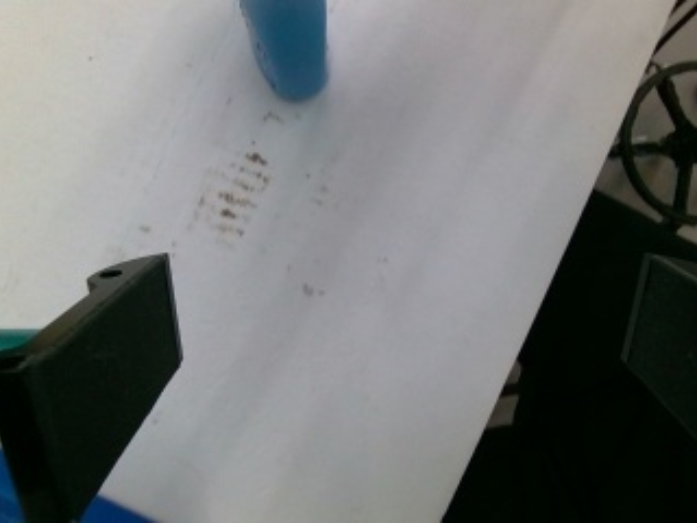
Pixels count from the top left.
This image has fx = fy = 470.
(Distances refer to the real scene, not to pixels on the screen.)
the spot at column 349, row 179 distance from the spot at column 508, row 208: 12.2 centimetres
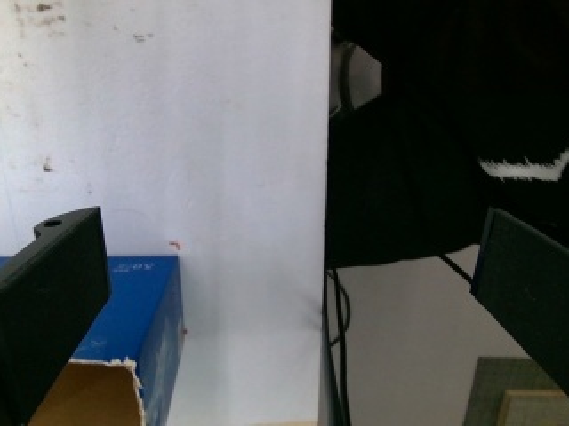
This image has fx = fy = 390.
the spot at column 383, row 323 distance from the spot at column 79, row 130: 104.5 centimetres
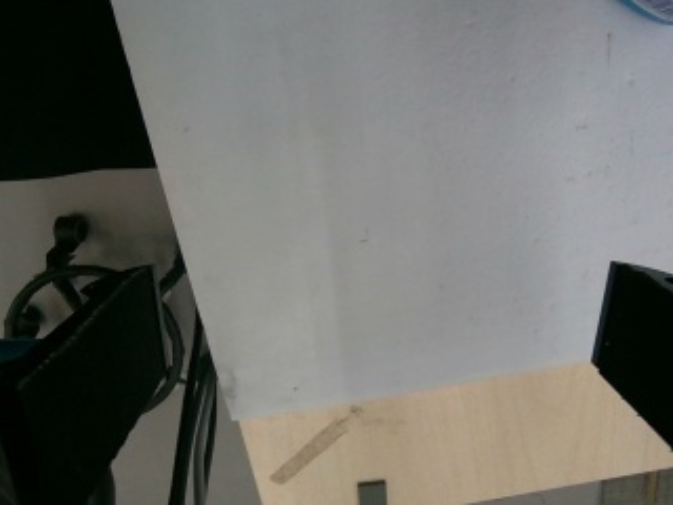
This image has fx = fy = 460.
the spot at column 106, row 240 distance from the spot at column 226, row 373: 77.7 centimetres
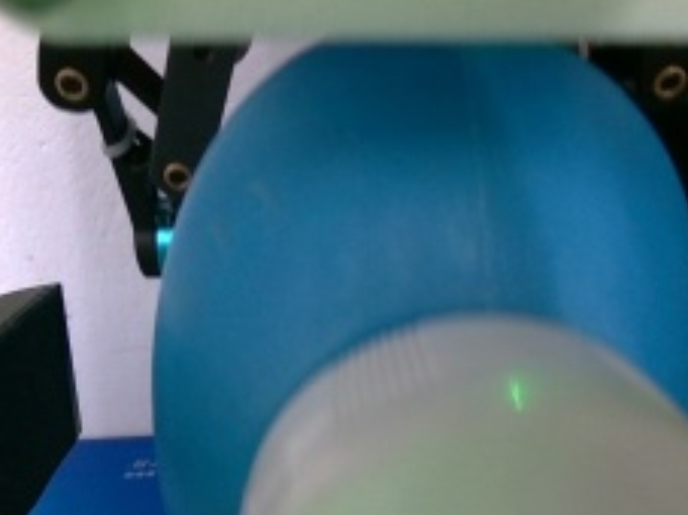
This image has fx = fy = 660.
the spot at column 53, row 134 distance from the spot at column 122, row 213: 4.4 centimetres
